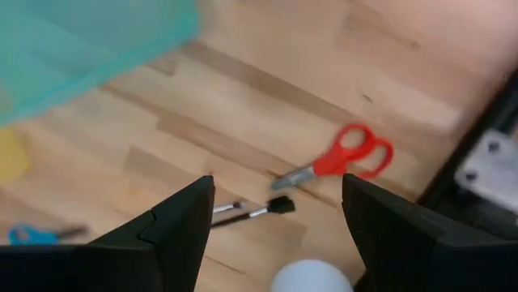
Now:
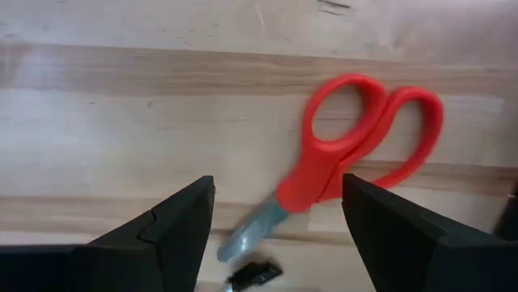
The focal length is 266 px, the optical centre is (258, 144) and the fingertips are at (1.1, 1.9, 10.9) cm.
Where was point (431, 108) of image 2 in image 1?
[391, 150]
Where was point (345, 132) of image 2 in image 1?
[354, 147]
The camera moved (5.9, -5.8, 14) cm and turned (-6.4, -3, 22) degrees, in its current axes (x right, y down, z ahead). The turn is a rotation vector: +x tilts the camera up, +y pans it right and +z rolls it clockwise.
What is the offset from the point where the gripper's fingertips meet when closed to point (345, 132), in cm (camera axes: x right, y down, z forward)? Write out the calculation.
Match in image 1: (354, 147)
Lens distortion: small
Without the rotation = (354, 147) rotated by (6.4, 3, -22) degrees = (359, 77)
Disparity in y = 77 - 132 = -55 px
Pixels from centre = 77 - 144 = -67 px
Depth = (focal length * move down - pixels from centre * move ahead) / disparity = (266 * (-5.8) - (-67) * 14) / (-55) = (-1542.8 - (-938)) / (-55) = -604.8 / (-55) = 11.0 cm
Right of the camera = (x - centre x) * depth / focal length = (345 - 258) * 11.0 / 266 = 3.6 cm
Down from the camera = (y - centre y) * depth / focal length = (132 - 144) * 11.0 / 266 = -0.5 cm
Offset = (right, down, depth) - fingertips = (3.6, -0.5, 11.0) - (1.1, 1.9, 10.9) = (2.5, -2.4, 0.1) cm
If I closed now, would that point be between the fingertips? no
